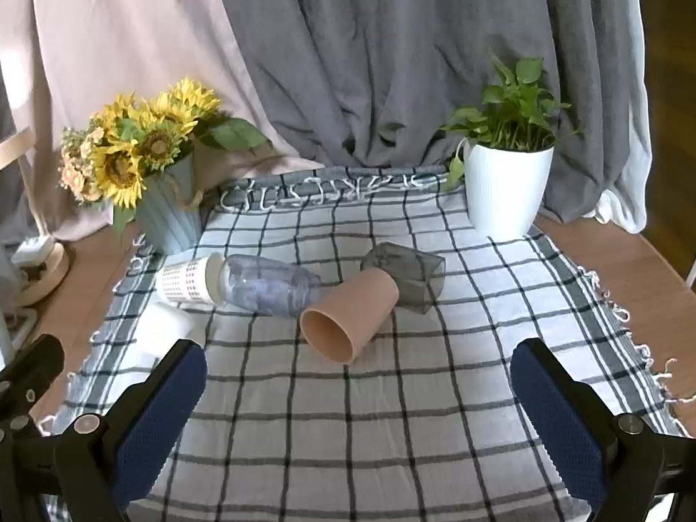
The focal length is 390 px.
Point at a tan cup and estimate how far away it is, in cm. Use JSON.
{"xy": [346, 318], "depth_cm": 38.0}
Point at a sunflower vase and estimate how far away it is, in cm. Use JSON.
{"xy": [166, 213], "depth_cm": 55.9}
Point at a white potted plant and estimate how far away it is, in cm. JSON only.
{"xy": [509, 137], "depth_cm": 52.4}
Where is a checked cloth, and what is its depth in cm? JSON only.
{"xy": [406, 462], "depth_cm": 30.3}
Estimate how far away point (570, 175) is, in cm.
57.5
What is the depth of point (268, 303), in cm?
47.0
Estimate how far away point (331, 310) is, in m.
0.382
